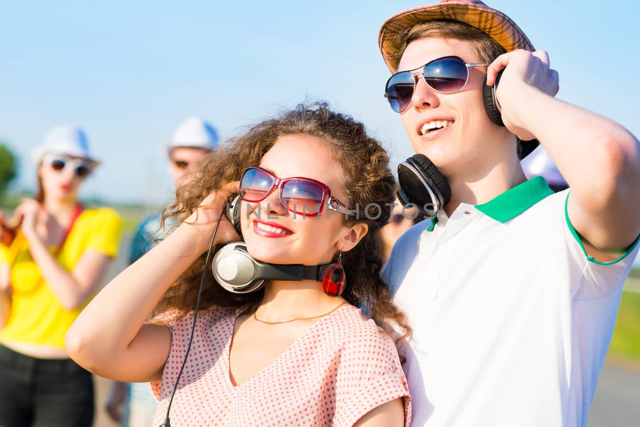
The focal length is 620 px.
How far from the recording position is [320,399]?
180 centimetres

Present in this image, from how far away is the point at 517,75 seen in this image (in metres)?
1.79

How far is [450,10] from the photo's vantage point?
7.14 feet

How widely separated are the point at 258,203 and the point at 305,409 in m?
0.69

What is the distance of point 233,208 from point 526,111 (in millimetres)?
1084

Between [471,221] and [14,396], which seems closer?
[471,221]

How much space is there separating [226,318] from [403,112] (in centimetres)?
99

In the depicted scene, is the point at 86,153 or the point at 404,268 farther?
the point at 86,153

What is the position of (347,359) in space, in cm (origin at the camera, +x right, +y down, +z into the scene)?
(8, 43, 183)

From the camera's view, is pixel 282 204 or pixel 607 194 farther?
pixel 282 204

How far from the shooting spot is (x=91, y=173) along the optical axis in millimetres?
4796

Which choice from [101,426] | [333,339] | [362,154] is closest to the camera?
[333,339]

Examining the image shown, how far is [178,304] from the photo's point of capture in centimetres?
234

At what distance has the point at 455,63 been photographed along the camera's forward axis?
83.4 inches

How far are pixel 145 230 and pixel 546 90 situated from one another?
2845 millimetres

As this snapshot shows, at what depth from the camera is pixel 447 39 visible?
87.4 inches

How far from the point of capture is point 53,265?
13.9ft

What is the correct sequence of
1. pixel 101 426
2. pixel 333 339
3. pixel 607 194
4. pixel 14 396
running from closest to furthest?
pixel 607 194 < pixel 333 339 < pixel 14 396 < pixel 101 426

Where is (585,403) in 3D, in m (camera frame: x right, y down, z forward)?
(0.77, 0.55, 1.80)

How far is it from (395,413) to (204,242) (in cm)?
91

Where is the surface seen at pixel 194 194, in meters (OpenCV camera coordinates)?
(-0.48, -0.07, 2.37)

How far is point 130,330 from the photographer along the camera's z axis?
2019 millimetres

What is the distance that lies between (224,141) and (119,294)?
772mm
